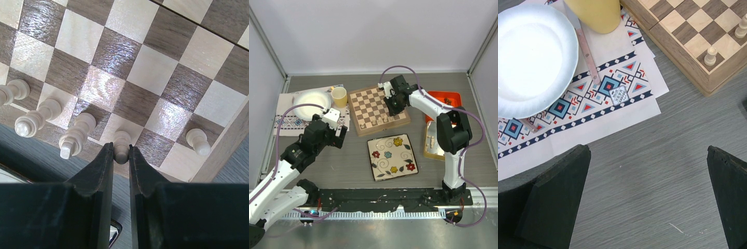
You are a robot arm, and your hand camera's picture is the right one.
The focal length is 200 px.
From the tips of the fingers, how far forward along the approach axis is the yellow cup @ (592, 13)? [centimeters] 24.2 centimeters from the fingertips.
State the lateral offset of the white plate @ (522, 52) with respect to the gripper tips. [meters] Probably 0.234 meters to the left.
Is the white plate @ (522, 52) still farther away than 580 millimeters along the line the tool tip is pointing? No.
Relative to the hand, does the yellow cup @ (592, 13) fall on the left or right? Left for the yellow cup @ (592, 13).
